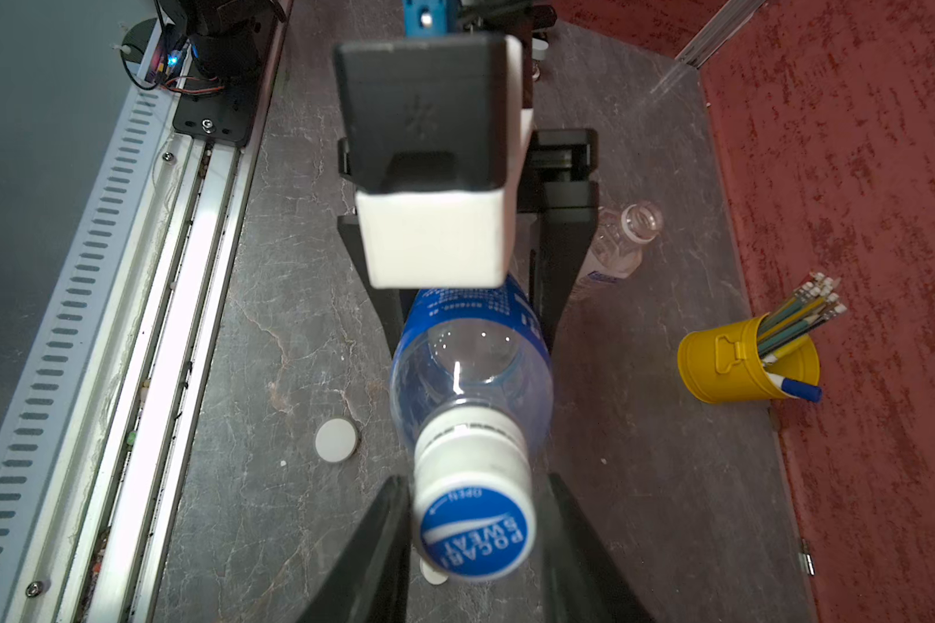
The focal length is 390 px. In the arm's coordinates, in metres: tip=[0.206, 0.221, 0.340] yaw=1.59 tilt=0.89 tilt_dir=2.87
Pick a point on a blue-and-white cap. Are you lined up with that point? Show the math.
Blue-and-white cap: pixel (474, 533)
Going straight down, the gripper lands at: (473, 499)
Error right in the image: about -0.003 m
Error up in the image: about -0.005 m
Image right, in the arm's axes = (cos(yaw), sin(yaw)) = (cos(1.59), sin(1.59)) = (-0.019, 1.000)
Image up, in the arm's axes = (-sin(yaw), cos(yaw)) = (-1.000, -0.019)
Move = error right * image right + error up * image up = -0.003 * (-0.019, 1.000) + (-0.005) * (-1.000, -0.019) = (0.005, -0.003) m
Target = tip + move = (0.206, 0.221) + (0.005, -0.003) = (0.211, 0.218) m
Distance to move = sqrt(0.005^2 + (-0.003)^2) = 0.006 m
Lined up (within 0.02 m)? 0.006 < 0.02, so yes
